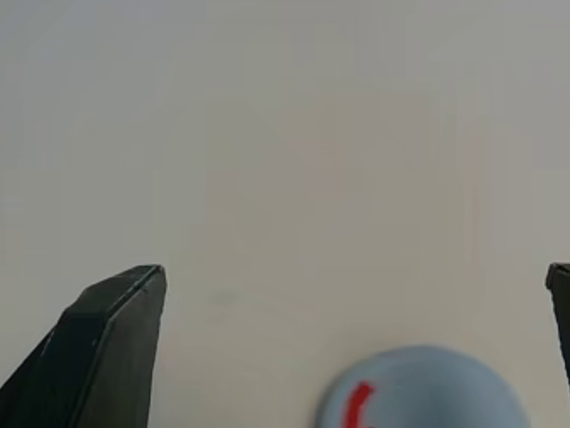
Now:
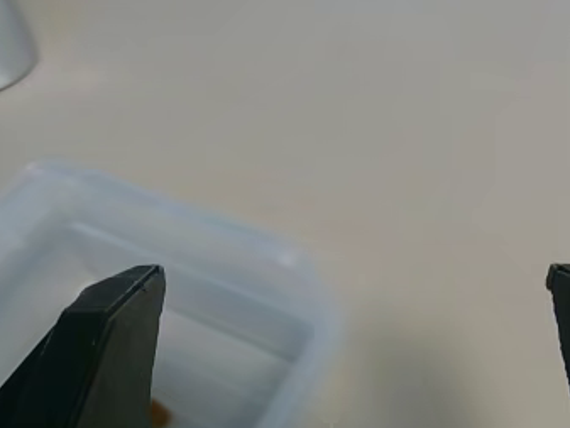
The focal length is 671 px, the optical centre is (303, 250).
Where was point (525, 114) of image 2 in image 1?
[144, 92]
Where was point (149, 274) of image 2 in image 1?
on the gripper
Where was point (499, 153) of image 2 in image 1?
[116, 130]
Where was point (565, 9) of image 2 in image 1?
out of view
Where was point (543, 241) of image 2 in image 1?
[150, 201]
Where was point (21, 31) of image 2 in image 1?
out of view
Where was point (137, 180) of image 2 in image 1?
out of view
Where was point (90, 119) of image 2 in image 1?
out of view
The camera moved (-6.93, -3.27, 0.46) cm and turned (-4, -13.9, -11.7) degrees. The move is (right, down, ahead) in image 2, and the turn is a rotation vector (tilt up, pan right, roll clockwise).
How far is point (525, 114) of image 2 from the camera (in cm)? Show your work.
Match in image 1: (144, 92)
Lens distortion: small
With the camera's turn undone = (144, 92) rotated by (4, 13.9, 11.7) degrees = (347, 33)
Parallax in x = 347 - 525 = -178 px
Pixels from centre = 347 - 303 = 44 px
Depth = (focal length · move right - pixels from centre · move ahead) / parallax = (671 · (-6.93) - 44 · 0.46) / (-178) = (-4650.03 - 20.24) / (-178) = -4670.27 / (-178) = 26.2 cm
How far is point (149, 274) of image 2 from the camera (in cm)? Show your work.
Match in image 1: it moves with the camera, so can't triangulate
Estimated depth ≈ 11.7 cm
